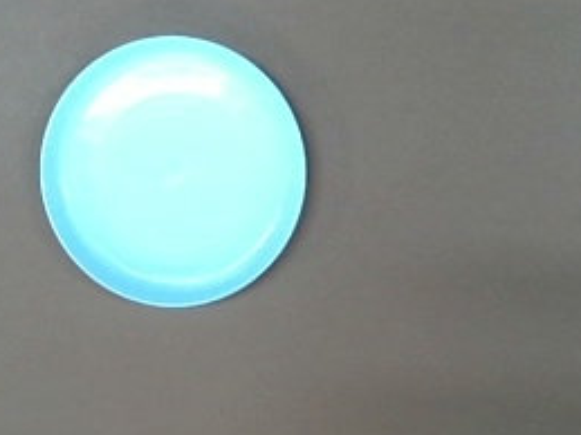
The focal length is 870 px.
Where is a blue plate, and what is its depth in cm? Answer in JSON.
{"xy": [171, 149], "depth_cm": 60.6}
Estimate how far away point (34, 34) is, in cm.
60.5
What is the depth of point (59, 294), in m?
0.638
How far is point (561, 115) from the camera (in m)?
0.585
